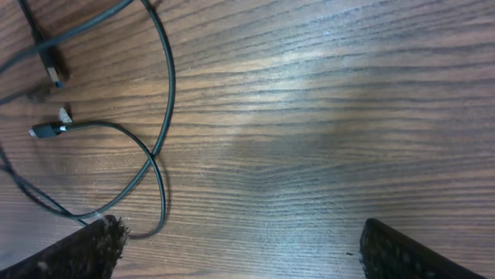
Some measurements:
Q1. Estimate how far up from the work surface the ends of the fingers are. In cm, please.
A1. 8.4 cm

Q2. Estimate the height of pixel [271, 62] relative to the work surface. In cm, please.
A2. 0.0 cm

